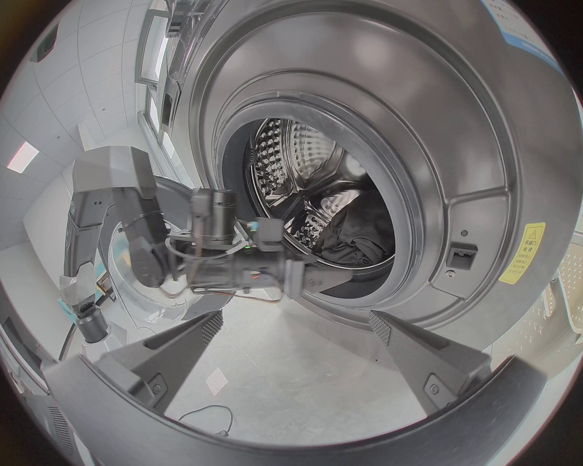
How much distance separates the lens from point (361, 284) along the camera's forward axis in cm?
24.4

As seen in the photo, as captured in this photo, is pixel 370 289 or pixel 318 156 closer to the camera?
pixel 370 289

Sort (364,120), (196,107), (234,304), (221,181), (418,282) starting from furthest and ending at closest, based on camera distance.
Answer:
(234,304) > (221,181) > (196,107) > (418,282) > (364,120)

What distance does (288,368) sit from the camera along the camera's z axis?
42.6 centimetres

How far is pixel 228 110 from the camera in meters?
0.142

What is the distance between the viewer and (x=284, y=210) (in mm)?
488

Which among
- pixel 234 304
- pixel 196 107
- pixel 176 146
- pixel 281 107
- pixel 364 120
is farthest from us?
pixel 234 304

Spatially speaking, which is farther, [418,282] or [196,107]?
[196,107]

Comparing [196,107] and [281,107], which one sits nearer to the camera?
[281,107]

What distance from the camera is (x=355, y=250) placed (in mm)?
314

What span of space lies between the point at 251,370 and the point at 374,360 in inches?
16.49

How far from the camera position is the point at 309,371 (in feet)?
1.298

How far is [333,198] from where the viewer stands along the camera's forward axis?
1.624 ft

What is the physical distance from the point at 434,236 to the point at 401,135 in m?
0.075

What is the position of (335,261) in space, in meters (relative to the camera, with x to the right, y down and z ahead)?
(0.094, 0.064, 0.338)

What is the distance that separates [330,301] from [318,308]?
2.88 inches

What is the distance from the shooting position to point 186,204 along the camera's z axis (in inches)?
11.28

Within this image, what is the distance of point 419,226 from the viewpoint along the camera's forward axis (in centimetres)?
9.5

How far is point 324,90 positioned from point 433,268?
16.0 centimetres

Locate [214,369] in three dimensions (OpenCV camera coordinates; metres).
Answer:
(-0.317, 0.561, 0.473)

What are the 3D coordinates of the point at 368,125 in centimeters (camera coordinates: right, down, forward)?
(4.7, -6.6, 8.0)

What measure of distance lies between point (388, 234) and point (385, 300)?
0.095m

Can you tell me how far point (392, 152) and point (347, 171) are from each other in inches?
13.41
